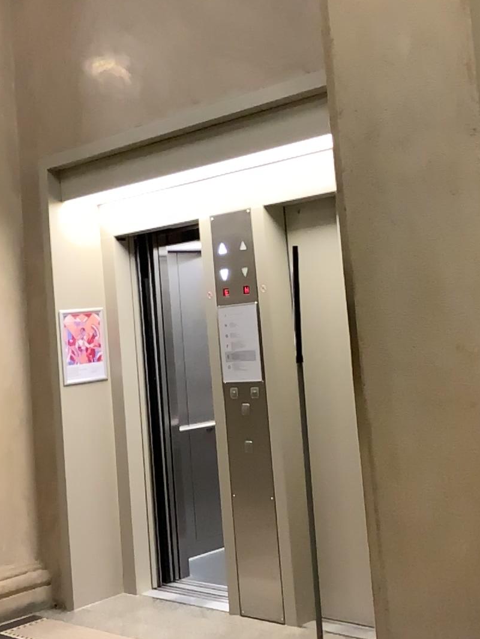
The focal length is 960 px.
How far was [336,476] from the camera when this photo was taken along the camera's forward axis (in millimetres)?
4863

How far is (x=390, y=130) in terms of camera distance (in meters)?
2.96

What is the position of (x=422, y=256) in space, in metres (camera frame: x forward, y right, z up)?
(2.91, 0.56, 0.19)

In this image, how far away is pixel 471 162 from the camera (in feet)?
9.17

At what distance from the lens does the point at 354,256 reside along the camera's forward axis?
10.1 ft

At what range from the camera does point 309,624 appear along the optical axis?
4.97m

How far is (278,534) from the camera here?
16.4 ft

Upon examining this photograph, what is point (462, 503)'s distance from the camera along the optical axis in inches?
114

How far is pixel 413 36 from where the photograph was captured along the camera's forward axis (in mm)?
2889

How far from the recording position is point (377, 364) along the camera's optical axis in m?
3.03
